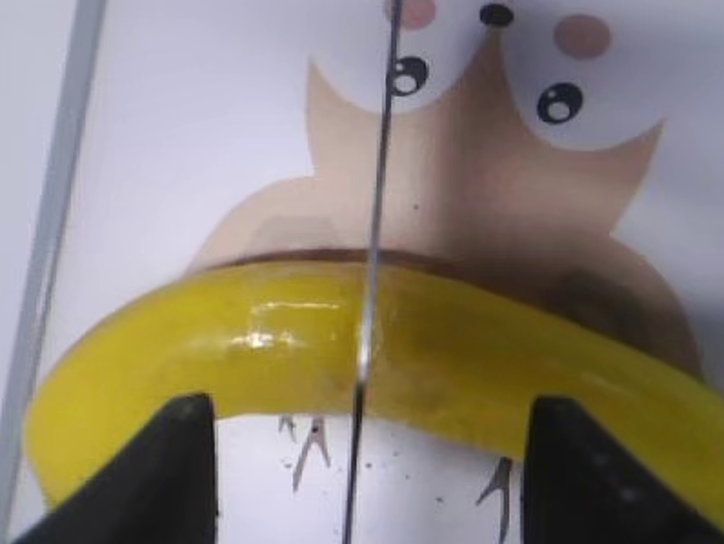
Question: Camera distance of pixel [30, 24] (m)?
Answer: 0.233 m

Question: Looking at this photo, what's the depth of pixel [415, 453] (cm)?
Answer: 22.4 cm

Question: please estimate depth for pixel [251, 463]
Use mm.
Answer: 229 mm

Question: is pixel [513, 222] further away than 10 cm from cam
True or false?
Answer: True

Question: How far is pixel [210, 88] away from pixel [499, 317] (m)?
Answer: 0.094 m

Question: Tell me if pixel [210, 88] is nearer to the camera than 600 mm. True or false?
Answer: True

